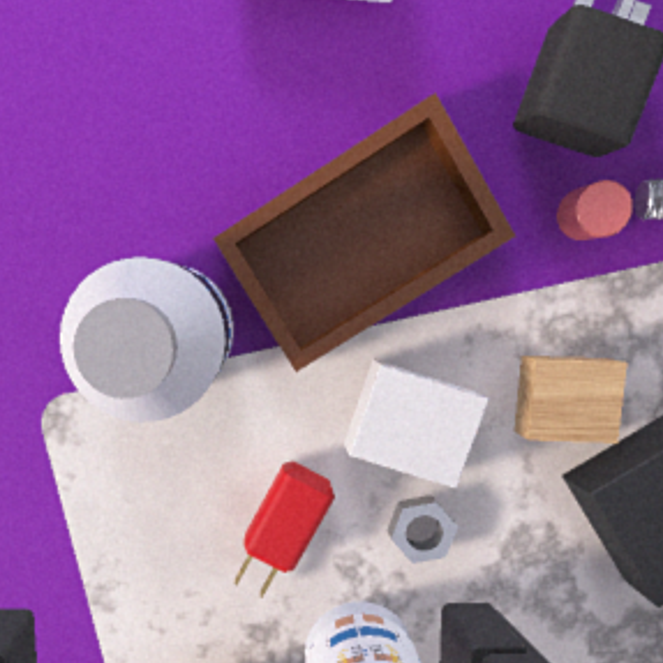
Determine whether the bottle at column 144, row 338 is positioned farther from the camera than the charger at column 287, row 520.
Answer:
no
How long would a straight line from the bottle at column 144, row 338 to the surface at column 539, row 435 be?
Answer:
Approximately 18.6cm.
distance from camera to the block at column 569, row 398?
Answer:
35.8cm or so.
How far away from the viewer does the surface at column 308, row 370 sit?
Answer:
Around 37.1cm.
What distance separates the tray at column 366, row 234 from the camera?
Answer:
Estimated at 36.7cm.
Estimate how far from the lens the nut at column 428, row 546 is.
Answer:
Roughly 37.0cm from the viewpoint.
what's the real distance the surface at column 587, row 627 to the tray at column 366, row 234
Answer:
About 20.7cm apart.
